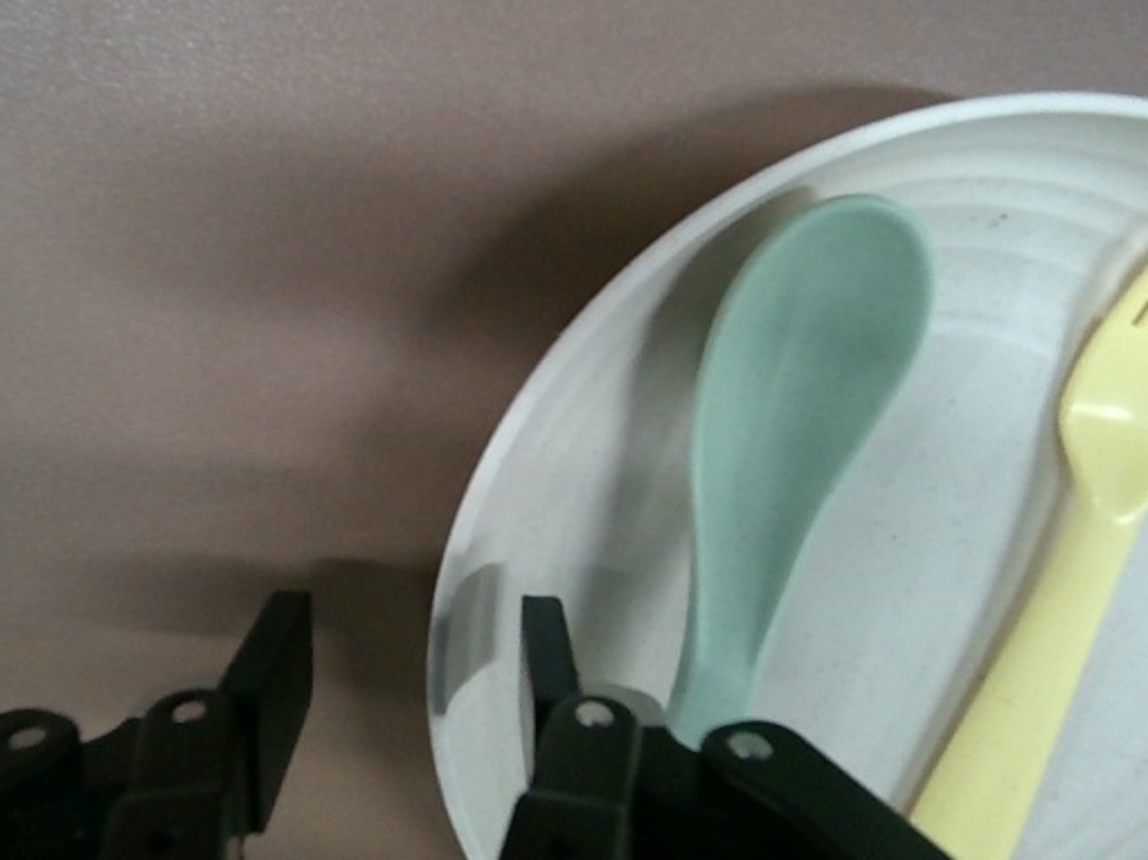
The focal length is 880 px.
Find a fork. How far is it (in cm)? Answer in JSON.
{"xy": [1119, 415], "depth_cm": 17.0}
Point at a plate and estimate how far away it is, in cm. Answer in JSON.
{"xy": [1038, 192], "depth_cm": 16.1}
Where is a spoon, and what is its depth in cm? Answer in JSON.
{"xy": [824, 314], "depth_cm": 15.3}
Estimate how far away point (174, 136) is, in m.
0.148
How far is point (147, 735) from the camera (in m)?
0.112
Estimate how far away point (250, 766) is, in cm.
12.3
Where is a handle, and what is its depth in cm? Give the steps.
Location: (973, 804)
Endpoints: (991, 665), (1069, 699)
Span in pixels = √((1069 − 991)² + (699 − 665)²) = 85 px
Actual span ≈ 1.7 cm
Depth = focal length × actual span ÷ span in pixels = 880 × 1.7 ÷ 85 = 17.6 cm
